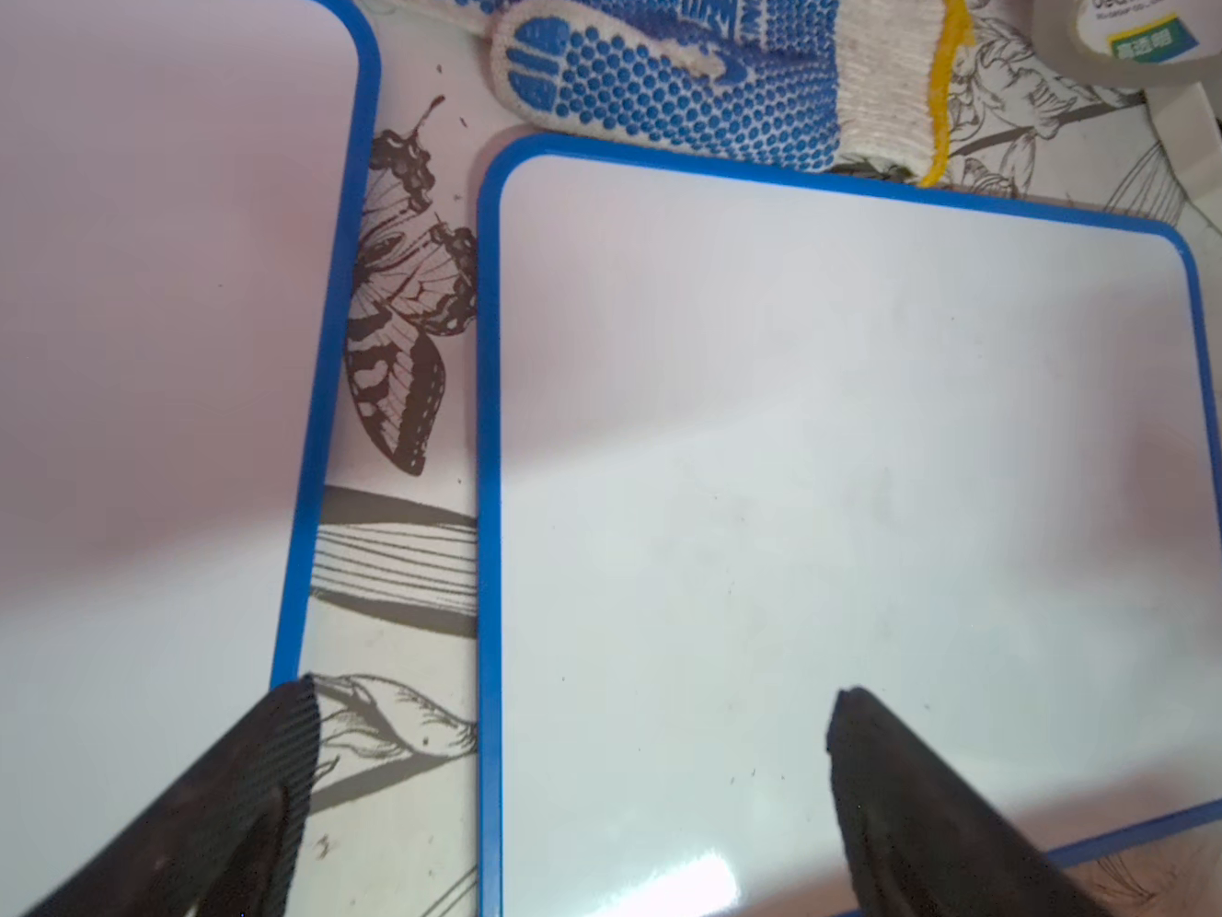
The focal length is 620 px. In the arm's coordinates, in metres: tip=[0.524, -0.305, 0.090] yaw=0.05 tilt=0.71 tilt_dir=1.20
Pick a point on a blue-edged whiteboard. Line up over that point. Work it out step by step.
Blue-edged whiteboard: at (848, 445)
Where the gripper would land: (493, 630)
Error right in the picture: about 0.112 m
Error up in the picture: about 0.045 m
Picture right, in the arm's axes = (cos(yaw), sin(yaw)) = (cos(0.05), sin(0.05)) = (0.999, 0.050)
Picture up, in the arm's axes = (-sin(yaw), cos(yaw)) = (-0.050, 0.999)
Move = error right * picture right + error up * picture up = 0.112 * (0.999, 0.050) + 0.045 * (-0.050, 0.999) = (0.110, 0.051) m
Target = tip + move = (0.524, -0.305) + (0.110, 0.051) = (0.634, -0.254) m
Length of the move = sqrt(0.110^2 + 0.051^2) = 0.121 m
Lined up to begin with (within 0.02 m)? 0.121 >= 0.02, so no
